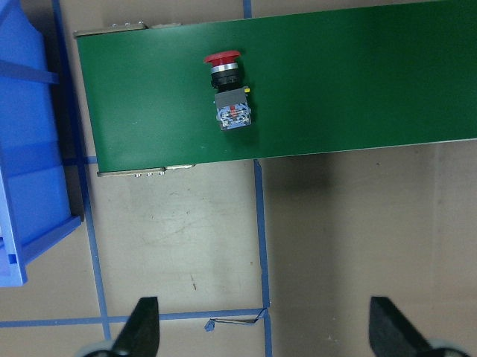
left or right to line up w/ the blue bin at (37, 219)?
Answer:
Left
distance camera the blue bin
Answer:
396mm
